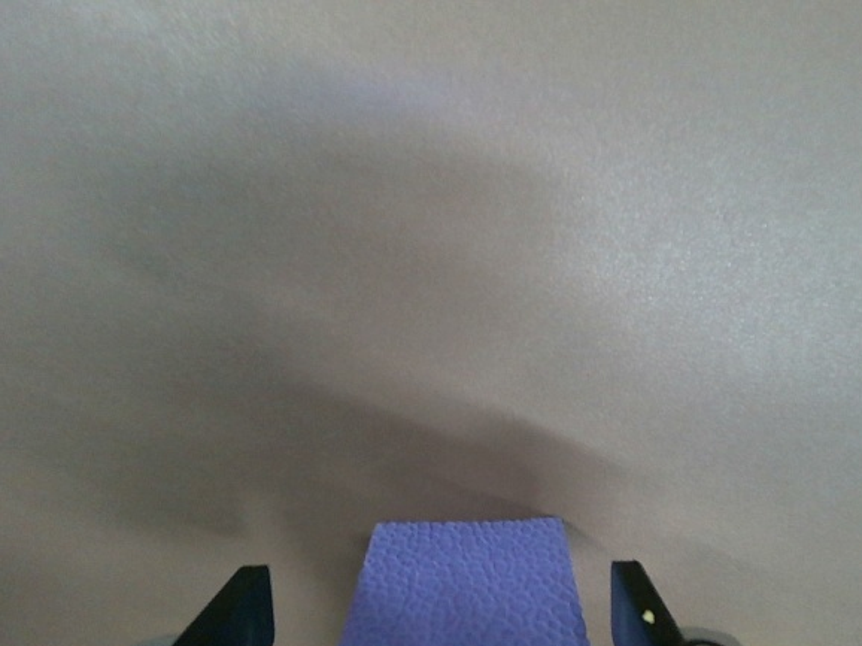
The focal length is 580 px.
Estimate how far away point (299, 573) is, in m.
0.186
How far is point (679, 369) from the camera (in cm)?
16.9
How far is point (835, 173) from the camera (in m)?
0.155
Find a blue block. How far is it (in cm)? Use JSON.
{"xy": [466, 625], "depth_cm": 14.0}
